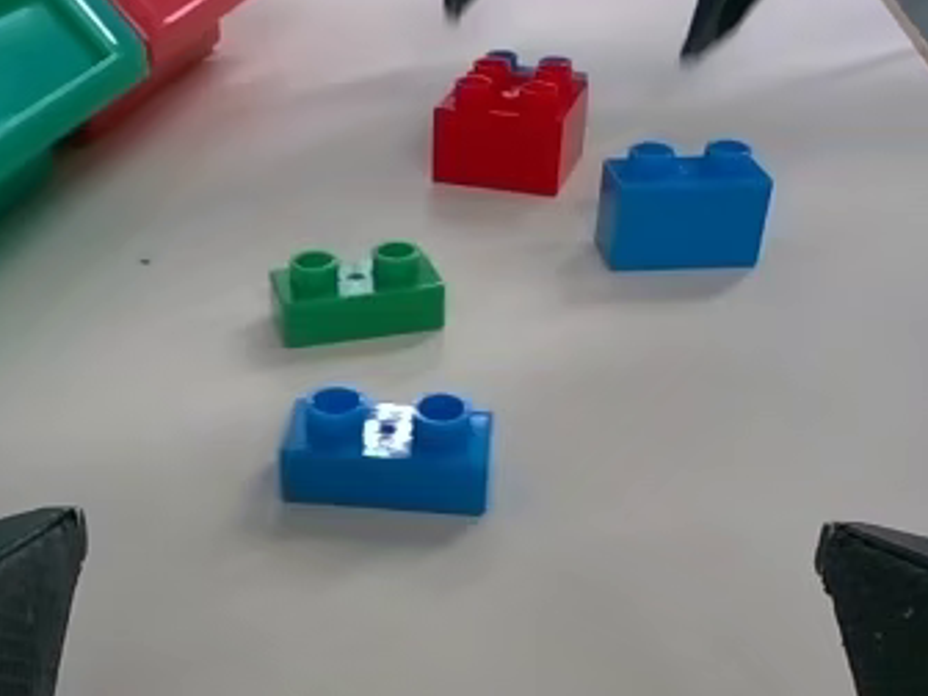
- the green block seen at [393, 294] long side: 3 centimetres.
- direct distance the red block seen at [509, 128]–the green block seen at [393, 294]: 8 centimetres.
